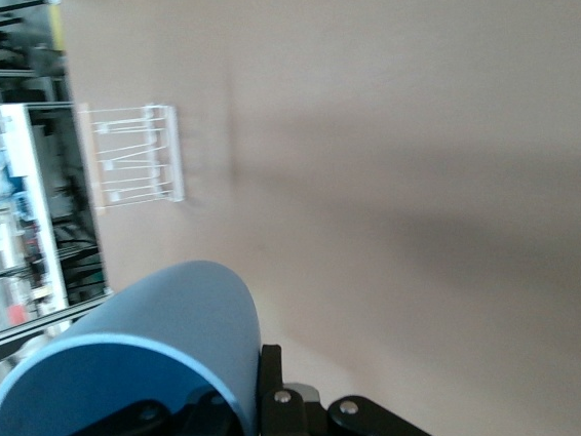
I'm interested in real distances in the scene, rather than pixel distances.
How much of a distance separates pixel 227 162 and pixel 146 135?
34.7 centimetres

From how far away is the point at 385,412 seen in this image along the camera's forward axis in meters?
0.108

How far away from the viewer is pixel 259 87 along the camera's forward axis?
695 mm

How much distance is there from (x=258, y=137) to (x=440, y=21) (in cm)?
36.4

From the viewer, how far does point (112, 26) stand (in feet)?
3.561

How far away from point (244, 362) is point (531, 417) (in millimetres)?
496

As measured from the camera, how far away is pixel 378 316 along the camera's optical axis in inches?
24.08

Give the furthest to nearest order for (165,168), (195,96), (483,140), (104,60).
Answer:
1. (104,60)
2. (165,168)
3. (195,96)
4. (483,140)

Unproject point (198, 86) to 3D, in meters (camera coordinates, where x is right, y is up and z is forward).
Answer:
(-0.193, 0.276, 0.831)

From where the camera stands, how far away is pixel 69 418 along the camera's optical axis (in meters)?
0.138

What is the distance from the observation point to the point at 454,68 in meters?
0.456

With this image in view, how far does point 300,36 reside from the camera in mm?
608

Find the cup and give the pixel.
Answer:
[148, 352]

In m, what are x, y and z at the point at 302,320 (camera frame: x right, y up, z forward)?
(0.022, -0.193, 0.745)

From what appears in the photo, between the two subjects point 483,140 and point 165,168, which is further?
point 165,168

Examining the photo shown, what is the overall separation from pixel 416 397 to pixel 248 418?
561 mm

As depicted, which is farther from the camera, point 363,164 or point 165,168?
point 165,168

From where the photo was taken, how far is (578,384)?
1.405ft
